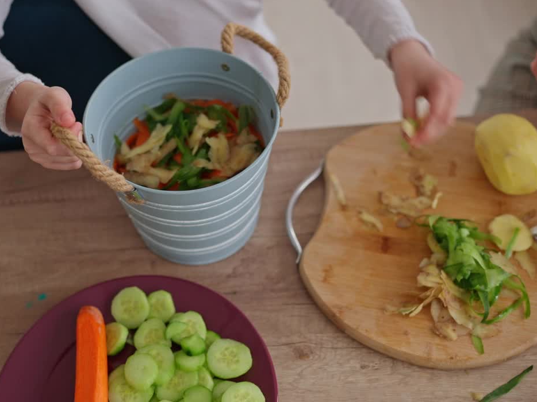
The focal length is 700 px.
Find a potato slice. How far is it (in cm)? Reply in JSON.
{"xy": [508, 230], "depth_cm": 75.3}
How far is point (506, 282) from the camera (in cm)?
70.6
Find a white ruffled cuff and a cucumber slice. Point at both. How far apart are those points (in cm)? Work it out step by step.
White ruffled cuff: at (6, 101), depth ≈ 71.1 cm
Cucumber slice: at (228, 359), depth ≈ 65.0 cm
Gap across the image ≈ 33.7 cm
Depth gap = 71.1 - 65.0 = 6.1 cm
Straight-line distance = √(gap across the image² + depth gap²) = √(33.7² + 6.1²) = 34.2 cm
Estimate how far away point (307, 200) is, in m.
0.82
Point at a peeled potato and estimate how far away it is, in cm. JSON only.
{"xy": [513, 154], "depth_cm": 76.6}
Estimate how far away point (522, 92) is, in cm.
100.0
